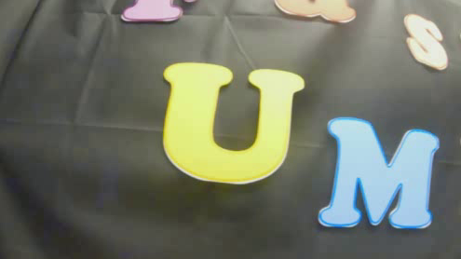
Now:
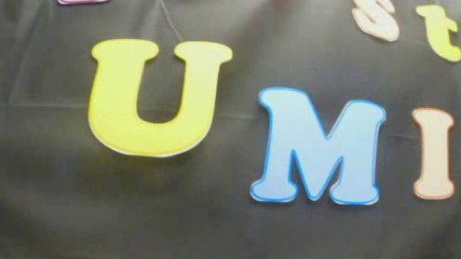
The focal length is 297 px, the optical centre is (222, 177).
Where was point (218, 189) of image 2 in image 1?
[288, 215]
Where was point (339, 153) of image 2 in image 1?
[398, 180]
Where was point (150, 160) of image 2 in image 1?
[225, 186]
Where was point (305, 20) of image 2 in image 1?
[366, 50]
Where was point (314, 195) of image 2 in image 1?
[375, 220]
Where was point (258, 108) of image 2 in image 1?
[327, 137]
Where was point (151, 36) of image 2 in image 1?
[223, 61]
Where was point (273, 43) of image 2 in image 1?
[338, 72]
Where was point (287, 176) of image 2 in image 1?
[352, 202]
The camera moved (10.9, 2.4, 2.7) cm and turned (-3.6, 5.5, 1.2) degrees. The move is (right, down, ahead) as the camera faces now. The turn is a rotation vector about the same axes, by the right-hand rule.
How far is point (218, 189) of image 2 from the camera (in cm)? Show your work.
In image 1: (288, 215)
Lens distortion: too large to triangulate
Depth: about 69.7 cm
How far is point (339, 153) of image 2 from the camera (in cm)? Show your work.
In image 1: (398, 180)
Lens distortion: too large to triangulate
Depth: about 72.4 cm
